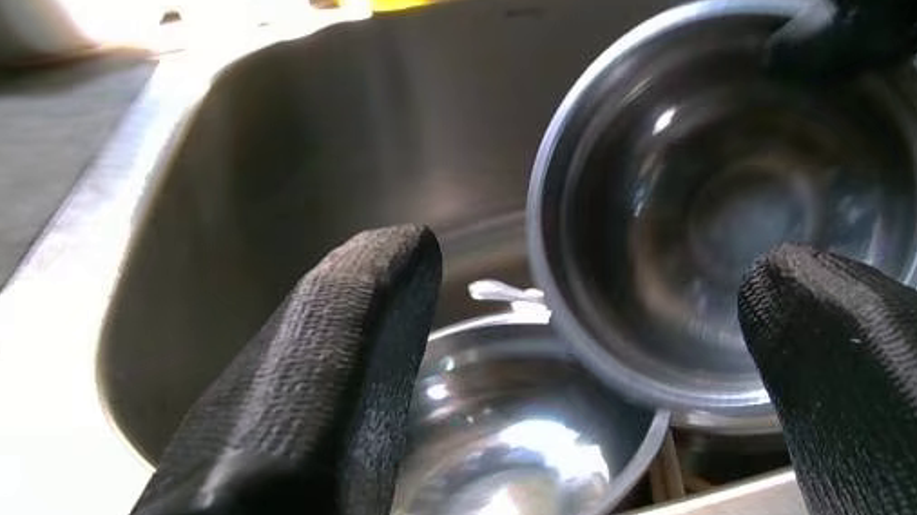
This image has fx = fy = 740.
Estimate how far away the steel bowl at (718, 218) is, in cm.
23.6
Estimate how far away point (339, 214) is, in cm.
46.4
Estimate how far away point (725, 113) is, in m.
0.25
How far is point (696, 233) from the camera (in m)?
0.25
